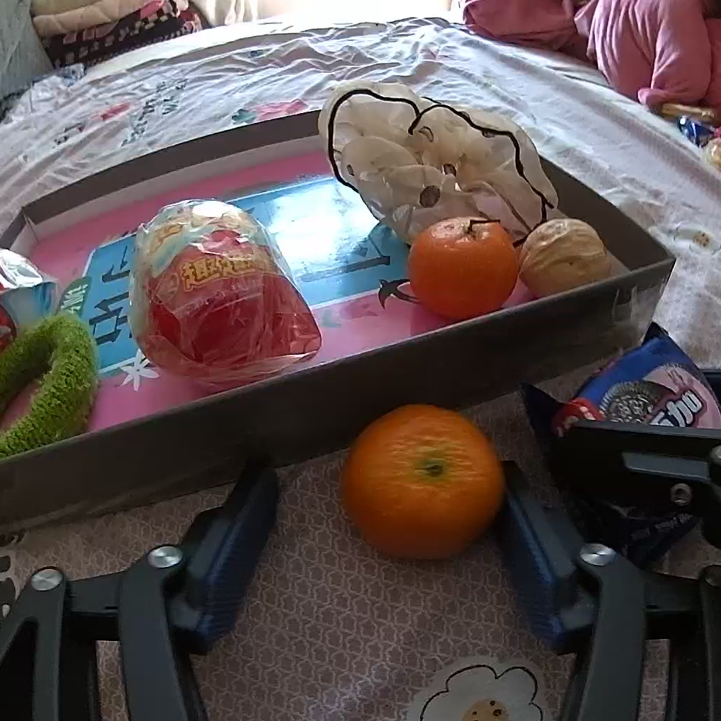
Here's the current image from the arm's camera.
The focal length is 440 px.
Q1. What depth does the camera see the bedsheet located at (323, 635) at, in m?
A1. 0.090

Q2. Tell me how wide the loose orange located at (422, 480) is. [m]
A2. 0.038

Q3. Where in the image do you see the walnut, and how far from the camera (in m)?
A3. (565, 257), 0.135 meters

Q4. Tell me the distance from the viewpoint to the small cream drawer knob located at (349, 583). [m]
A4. No small cream drawer knob in this image

